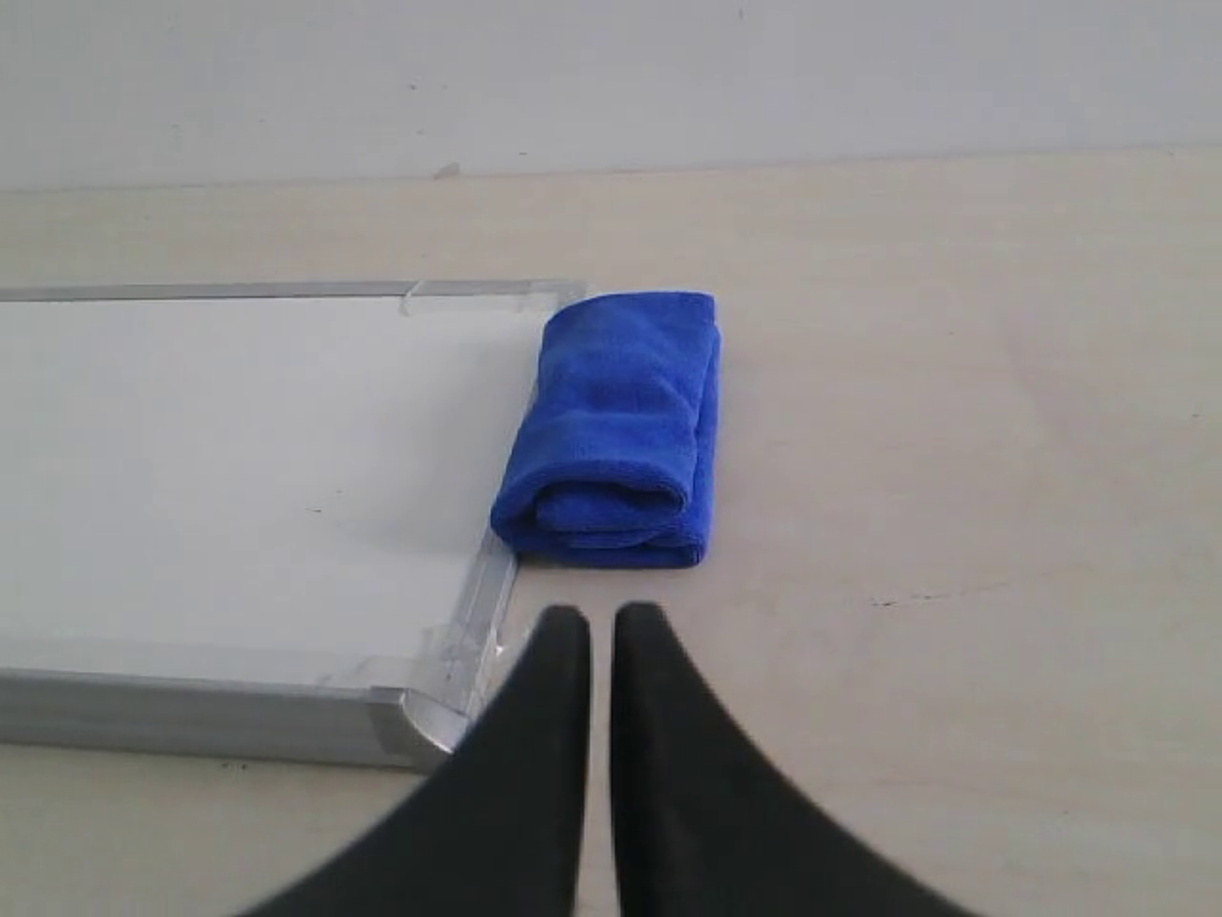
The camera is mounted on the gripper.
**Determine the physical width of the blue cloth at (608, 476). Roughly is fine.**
Somewhere near 8cm.

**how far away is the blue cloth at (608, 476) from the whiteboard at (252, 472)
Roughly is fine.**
About 18cm.

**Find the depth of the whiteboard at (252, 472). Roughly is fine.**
About 42cm.

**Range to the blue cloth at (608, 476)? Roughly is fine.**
About 33cm from the camera.

